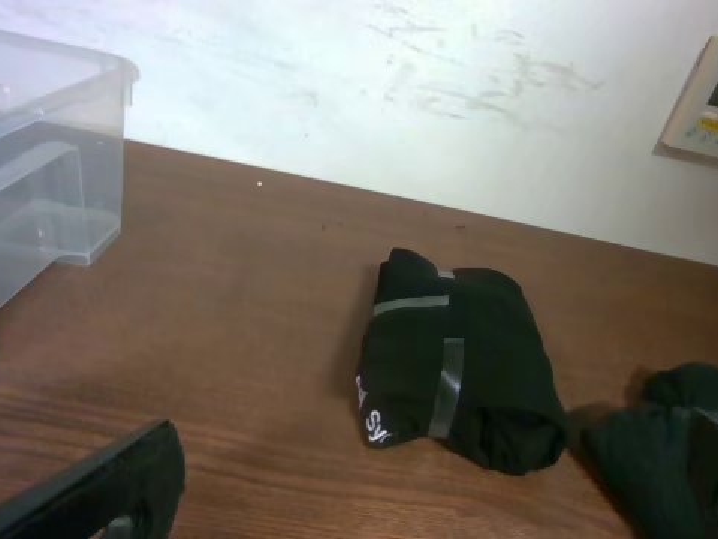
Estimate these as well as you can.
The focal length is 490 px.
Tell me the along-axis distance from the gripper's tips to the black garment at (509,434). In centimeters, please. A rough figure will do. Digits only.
15

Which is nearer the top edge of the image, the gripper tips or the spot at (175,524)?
the gripper tips

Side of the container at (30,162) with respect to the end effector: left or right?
left

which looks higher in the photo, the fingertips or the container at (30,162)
the container at (30,162)

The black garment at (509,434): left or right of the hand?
right

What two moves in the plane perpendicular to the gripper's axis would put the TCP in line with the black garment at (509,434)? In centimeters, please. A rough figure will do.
right 6 and down 14

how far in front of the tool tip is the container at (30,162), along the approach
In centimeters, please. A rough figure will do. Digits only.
20

